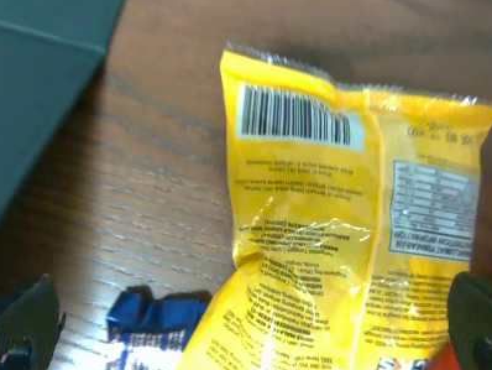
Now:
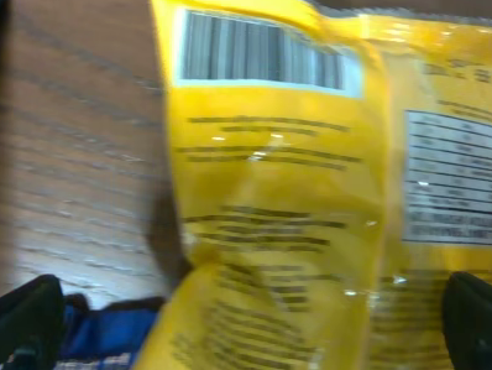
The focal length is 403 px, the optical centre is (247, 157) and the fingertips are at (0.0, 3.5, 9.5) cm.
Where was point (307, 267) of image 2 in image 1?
[323, 265]
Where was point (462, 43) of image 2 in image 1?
[438, 113]
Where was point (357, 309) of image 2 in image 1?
[357, 297]
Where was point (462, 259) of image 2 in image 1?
[434, 267]
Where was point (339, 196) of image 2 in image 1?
[346, 217]
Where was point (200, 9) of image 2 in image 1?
[254, 84]
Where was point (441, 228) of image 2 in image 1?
[418, 244]
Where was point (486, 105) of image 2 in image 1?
[453, 158]
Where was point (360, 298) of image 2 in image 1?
[359, 289]
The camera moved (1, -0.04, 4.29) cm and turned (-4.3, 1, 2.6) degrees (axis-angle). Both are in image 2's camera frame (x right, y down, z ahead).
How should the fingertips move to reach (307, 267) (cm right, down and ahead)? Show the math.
Same point in image 1: (323, 265)
Lens distortion: small
Corrected for the turn = (323, 265) rotated by (4.3, -1, -2.6) degrees = (319, 230)
Shift in y = 230 - 267 = -37 px
Pixels from centre = 230 - 157 = 73 px
Depth = (focal length × move down - pixels from centre × move ahead) / shift = (403 × (-0.04) - 73 × 4.29) / (-37) = (-16.12 - 313.17) / (-37) = -329.29 / (-37) = 8.9 cm
Right of the camera = (x - centre x) × depth / focal length = (307 - 247) × 8.9 / 403 = 1.3 cm
Down from the camera = (y - centre y) × depth / focal length = (267 - 157) × 8.9 / 403 = 2.4 cm
Offset = (right, down, depth) - fingertips = (1.3, 2.4, 8.9) - (0.0, 3.5, 9.5) = (1.3, -1.1, -0.6) cm
If I closed now, would that point be between the fingertips? maybe
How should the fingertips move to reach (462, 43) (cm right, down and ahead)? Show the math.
Same point in image 1: (438, 113)
Lens distortion: small
Corrected for the turn = (438, 113) rotated by (4.3, -1, -2.6) degrees = (429, 74)
Shift in x = 429 - 462 = -33 px
Pixels from centre = 429 - 247 = 182 px
Depth = (focal length × move right - pixels from centre × move ahead) / shift = (403 × 1 - 182 × 4.29) / (-33) = (403 - 780.78) / (-33) = -377.78 / (-33) = 11.4 cm
Right of the camera = (x - centre x) × depth / focal length = (462 - 247) × 11.4 / 403 = 6.1 cm
Down from the camera = (y - centre y) × depth / focal length = (43 - 157) × 11.4 / 403 = -3.2 cm
Offset = (right, down, depth) - fingertips = (6.1, -3.2, 11.4) - (0.0, 3.5, 9.5) = (6.1, -6.7, 1.9) cm
If I closed now, would that point be between the fingertips? no
